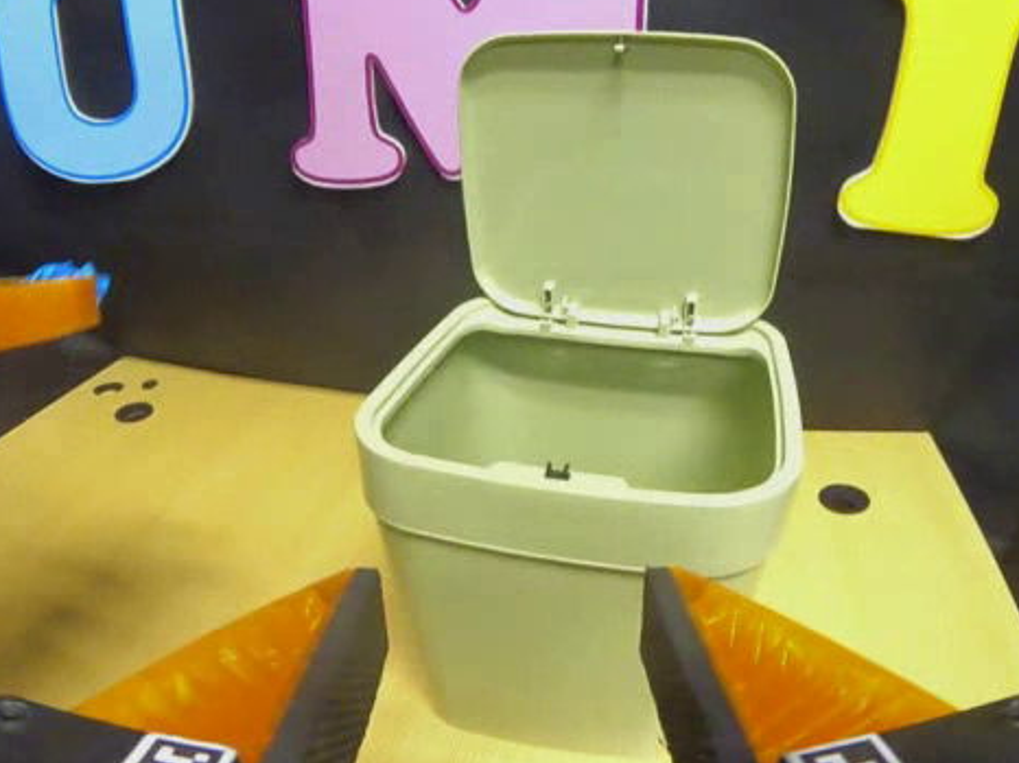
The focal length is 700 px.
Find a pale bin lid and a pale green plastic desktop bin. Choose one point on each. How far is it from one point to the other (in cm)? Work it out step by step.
Pale bin lid: at (628, 127), depth ≈ 37.6 cm
Pale green plastic desktop bin: at (578, 429), depth ≈ 49.2 cm
Offset across the image ≈ 21.6 cm
Depth offset = 49.2 - 37.6 = 11.6 cm
Total distance = sqrt(offset across the image^2 + depth offset^2) = sqrt(21.6^2 + 11.6^2) = 24.5 cm
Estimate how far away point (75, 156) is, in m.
0.68
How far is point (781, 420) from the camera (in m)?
0.29
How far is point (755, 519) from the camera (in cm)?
24.3
